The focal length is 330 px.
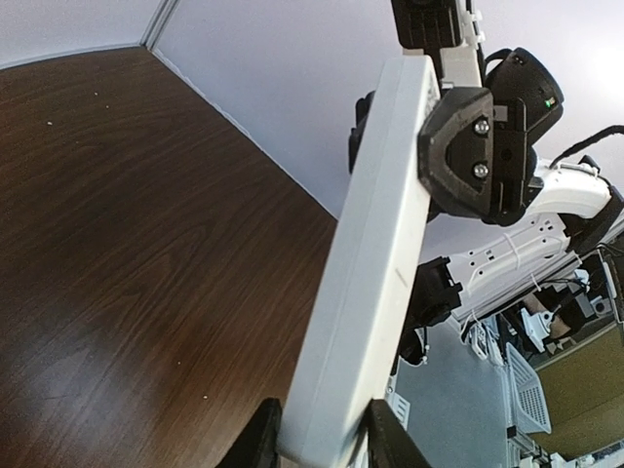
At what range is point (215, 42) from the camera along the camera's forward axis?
0.585 m

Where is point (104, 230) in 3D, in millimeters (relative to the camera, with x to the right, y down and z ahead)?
(-239, -15, 310)

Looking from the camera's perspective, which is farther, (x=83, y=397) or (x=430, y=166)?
(x=83, y=397)

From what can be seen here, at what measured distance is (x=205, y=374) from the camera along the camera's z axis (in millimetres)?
300

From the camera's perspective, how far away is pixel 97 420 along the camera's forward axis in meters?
0.204

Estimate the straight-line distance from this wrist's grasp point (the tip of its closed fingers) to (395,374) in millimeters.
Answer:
435

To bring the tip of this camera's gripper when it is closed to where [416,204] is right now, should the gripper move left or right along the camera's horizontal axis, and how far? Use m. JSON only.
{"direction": "right", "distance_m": 0.030}

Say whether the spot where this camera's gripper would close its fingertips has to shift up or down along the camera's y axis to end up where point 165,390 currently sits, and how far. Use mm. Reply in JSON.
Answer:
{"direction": "down", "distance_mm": 84}

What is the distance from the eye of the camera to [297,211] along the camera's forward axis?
577 millimetres

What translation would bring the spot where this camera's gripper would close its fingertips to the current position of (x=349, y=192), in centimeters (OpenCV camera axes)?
(0.7, -6.8, 0.3)

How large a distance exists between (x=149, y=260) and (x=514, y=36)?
2.165 feet

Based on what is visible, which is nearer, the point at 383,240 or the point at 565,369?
the point at 383,240

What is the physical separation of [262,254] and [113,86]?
390 millimetres

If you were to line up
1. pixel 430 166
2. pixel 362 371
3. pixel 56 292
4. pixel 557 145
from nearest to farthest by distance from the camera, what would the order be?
pixel 362 371, pixel 430 166, pixel 56 292, pixel 557 145

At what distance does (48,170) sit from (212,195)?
0.235 m

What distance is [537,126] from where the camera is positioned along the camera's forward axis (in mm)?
201

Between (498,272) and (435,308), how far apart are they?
4.26 inches

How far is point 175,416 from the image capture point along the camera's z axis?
10.05 inches

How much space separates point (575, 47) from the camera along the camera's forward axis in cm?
39.4

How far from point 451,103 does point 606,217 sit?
0.415 metres

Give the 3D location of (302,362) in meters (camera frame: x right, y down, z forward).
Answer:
(-0.005, 0.031, 0.082)

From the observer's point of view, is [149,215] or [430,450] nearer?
[149,215]

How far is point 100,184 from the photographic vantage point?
334 mm

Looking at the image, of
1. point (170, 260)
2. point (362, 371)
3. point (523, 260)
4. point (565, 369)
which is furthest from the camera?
point (565, 369)

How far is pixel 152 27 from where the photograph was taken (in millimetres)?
567

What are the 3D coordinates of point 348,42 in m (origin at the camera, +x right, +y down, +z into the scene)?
(0.052, -0.371, 0.525)

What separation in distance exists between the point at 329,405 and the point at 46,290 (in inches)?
11.90
